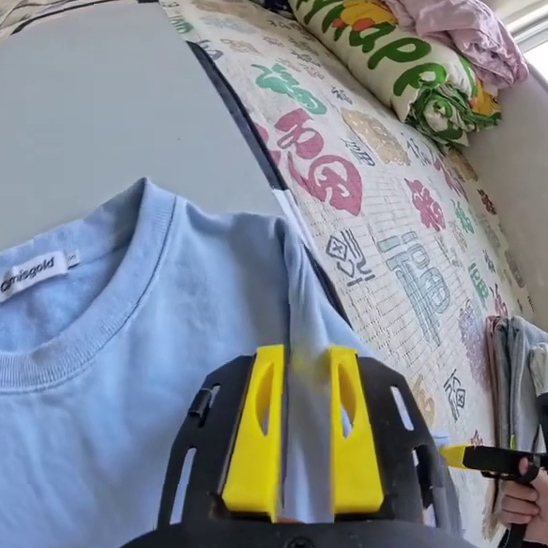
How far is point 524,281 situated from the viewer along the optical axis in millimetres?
845

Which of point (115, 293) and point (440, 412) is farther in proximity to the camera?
point (440, 412)

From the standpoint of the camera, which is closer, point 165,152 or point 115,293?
point 115,293

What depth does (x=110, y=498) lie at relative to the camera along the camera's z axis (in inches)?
4.13

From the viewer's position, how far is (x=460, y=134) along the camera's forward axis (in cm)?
82.5

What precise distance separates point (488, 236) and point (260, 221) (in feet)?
2.960

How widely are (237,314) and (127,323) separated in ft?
0.254

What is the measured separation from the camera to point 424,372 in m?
0.279

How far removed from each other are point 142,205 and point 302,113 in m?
0.361

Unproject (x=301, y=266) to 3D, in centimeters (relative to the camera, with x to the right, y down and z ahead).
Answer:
(2.1, -0.6, 20.3)

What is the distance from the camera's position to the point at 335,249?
296 millimetres

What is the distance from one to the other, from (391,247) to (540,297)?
3.547 feet

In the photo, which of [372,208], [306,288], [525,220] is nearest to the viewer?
[306,288]

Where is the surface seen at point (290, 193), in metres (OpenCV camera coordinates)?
(0.017, -0.092, 0.300)

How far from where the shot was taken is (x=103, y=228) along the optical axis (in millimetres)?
176

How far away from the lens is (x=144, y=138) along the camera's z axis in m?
0.247

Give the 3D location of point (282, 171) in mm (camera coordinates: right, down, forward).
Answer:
(8, -126, 317)

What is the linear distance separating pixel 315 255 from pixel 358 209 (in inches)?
5.26

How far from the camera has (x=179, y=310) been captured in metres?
0.177

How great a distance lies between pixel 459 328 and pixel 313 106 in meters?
0.485

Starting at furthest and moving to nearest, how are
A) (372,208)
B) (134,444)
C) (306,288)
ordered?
(372,208), (306,288), (134,444)

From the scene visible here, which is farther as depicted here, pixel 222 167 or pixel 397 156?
pixel 397 156

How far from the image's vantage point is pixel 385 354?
10.23 inches
